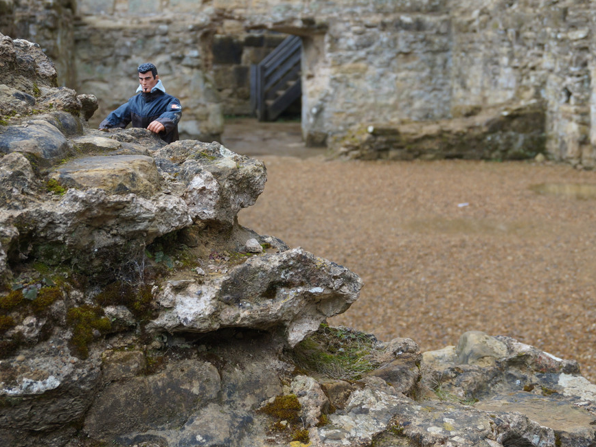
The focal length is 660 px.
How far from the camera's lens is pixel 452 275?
5.68 metres

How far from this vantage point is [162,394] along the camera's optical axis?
6.25 feet

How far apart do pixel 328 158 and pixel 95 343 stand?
9.14m

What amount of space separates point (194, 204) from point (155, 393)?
0.61m

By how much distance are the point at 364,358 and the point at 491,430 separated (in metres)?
0.60

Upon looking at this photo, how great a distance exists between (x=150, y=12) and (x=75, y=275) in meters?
10.1

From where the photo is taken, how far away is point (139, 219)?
1935 millimetres

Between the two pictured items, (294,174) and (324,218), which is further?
(294,174)

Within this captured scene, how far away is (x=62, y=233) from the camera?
185 cm

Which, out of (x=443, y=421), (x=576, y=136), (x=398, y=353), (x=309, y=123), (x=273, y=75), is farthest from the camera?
(x=273, y=75)

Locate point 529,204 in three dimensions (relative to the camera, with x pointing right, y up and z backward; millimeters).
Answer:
(2652, 214, -7742)

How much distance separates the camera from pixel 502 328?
4696 millimetres

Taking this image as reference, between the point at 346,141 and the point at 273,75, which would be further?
the point at 273,75

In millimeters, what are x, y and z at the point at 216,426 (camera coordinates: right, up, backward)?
(-231, -575, -1888)

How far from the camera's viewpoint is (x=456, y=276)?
5.66m

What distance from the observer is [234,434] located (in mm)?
1887

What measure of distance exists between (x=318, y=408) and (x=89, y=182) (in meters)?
0.95

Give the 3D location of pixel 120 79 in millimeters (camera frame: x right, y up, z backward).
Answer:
(-3034, 2466, -11207)

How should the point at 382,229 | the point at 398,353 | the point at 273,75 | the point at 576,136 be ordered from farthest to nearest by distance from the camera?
the point at 273,75 > the point at 576,136 > the point at 382,229 > the point at 398,353

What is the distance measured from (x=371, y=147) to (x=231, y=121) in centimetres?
635

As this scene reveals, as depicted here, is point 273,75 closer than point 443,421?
No

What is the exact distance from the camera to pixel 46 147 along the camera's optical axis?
6.77ft

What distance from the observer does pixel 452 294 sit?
5.30m
